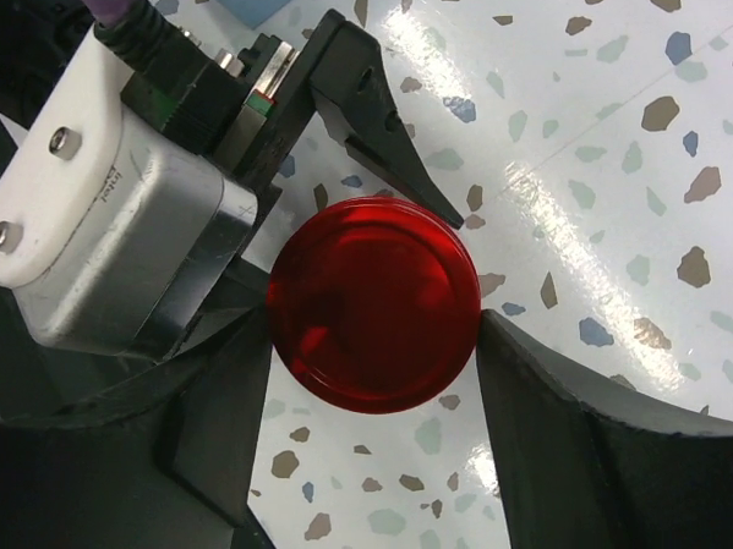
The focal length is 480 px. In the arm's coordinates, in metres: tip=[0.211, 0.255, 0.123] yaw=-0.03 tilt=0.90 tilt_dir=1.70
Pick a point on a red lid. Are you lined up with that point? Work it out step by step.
Red lid: at (375, 291)
Going straight down, the gripper lands at: (373, 320)
Error right in the picture ≈ 0.003 m
Error up in the picture ≈ 0.009 m
Picture right, in the arm's axes = (cos(yaw), sin(yaw)) = (cos(-0.03), sin(-0.03)) = (1.000, -0.030)
Picture up, in the arm's axes = (-sin(yaw), cos(yaw)) = (0.030, 1.000)
Move = error right × picture right + error up × picture up = 0.003 × (1.000, -0.030) + 0.009 × (0.030, 1.000) = (0.003, 0.009) m
New position = tip + move = (0.211, 0.255) + (0.003, 0.009) = (0.214, 0.264) m
Distance to move = √(0.003² + 0.009²) = 0.009 m
Lined up (within 0.02 m)? 0.009 < 0.02, so yes
